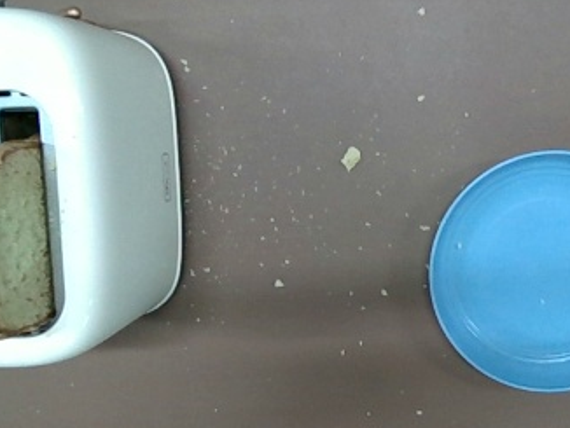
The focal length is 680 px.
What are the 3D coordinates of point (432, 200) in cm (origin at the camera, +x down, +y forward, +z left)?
(-1.2, 55.2, -12.3)

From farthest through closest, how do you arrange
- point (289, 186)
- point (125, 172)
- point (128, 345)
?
point (128, 345), point (289, 186), point (125, 172)

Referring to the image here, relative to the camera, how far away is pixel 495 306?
54.8 cm

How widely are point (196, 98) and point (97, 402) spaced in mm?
278

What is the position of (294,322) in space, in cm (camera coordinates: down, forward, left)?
(9.2, 58.5, -1.0)

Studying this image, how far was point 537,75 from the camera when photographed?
1.725 ft

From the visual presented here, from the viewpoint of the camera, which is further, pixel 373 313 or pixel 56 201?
pixel 373 313

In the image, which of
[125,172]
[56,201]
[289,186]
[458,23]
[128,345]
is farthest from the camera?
[128,345]

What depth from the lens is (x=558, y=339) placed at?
0.544 m

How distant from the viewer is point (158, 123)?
52.9 centimetres

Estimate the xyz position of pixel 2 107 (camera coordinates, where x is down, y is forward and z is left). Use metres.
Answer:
(-0.064, 0.434, 0.168)

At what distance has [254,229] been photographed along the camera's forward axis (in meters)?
0.580

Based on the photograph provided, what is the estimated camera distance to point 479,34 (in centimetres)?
52.9

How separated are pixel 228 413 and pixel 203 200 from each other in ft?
0.612

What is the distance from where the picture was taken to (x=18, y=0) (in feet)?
1.927

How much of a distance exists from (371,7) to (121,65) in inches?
7.90

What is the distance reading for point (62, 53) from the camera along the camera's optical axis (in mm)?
425

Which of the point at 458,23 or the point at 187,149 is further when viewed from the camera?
the point at 187,149

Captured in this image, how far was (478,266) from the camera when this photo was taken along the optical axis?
1.792ft

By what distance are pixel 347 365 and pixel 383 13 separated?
0.297 m

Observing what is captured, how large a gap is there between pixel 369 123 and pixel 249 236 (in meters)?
0.139

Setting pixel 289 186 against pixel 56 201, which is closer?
pixel 56 201

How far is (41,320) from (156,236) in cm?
11.1
